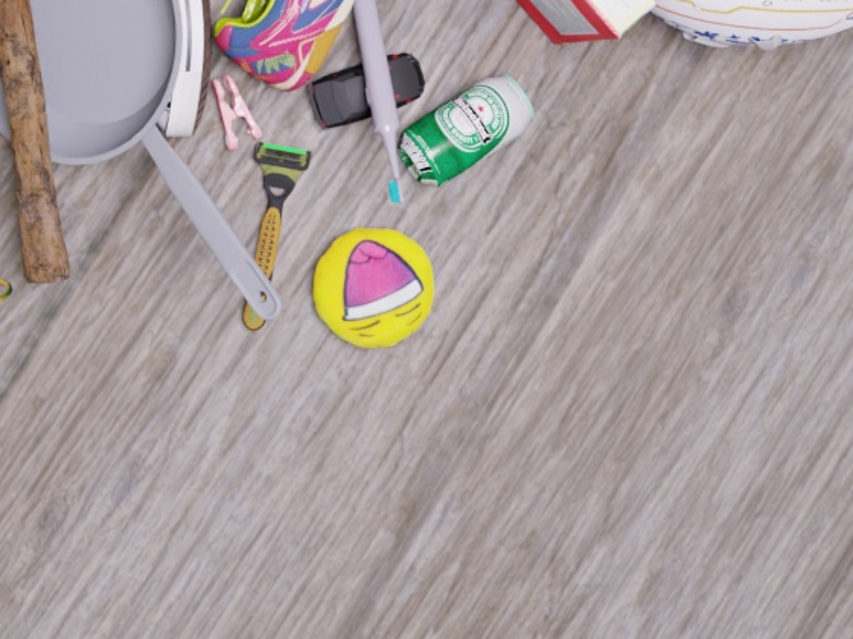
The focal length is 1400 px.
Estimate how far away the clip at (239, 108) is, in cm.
107.4
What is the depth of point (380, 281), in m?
1.06
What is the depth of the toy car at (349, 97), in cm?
107.8
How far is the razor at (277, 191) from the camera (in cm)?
107.6
